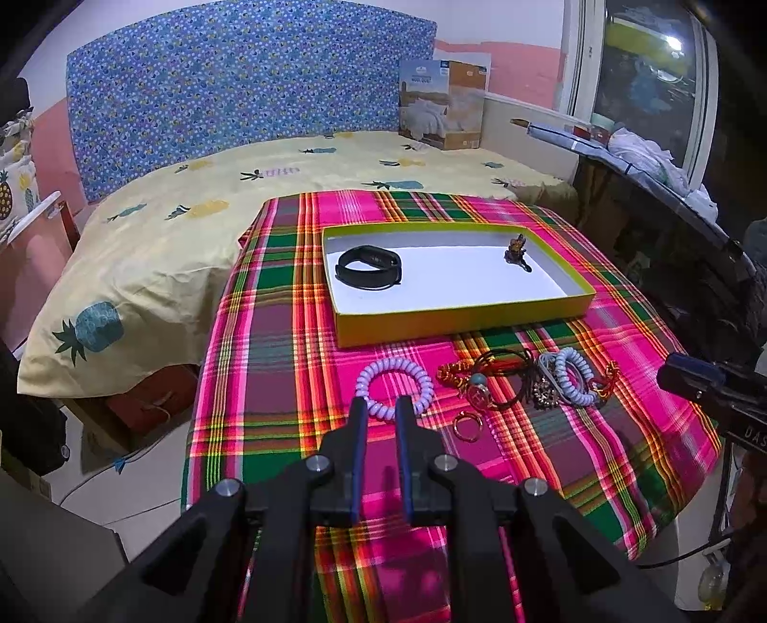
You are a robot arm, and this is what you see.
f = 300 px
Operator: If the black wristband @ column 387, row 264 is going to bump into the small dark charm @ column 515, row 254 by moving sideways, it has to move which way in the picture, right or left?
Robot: Right
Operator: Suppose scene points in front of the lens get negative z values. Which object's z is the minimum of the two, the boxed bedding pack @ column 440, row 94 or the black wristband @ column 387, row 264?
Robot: The boxed bedding pack
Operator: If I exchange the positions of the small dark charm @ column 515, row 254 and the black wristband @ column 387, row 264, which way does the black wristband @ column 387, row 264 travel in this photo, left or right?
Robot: Right
